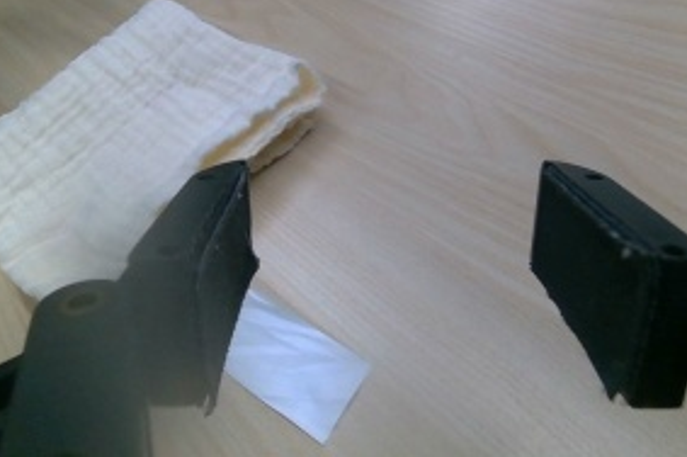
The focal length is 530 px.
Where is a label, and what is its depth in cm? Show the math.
Position in the image: (290, 360)
Endpoints: (264, 402), (314, 328)
Size in the image = sqrt((314 - 264)^2 + (402 - 328)^2) = 89 px
Physical size: about 2.8 cm
Distance from the camera = focal length * physical size / size in the image = 530 * 2.8 / 89 = 16.7 cm
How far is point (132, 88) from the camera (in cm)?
25.6
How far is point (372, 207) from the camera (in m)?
0.21
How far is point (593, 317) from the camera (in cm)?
7.9
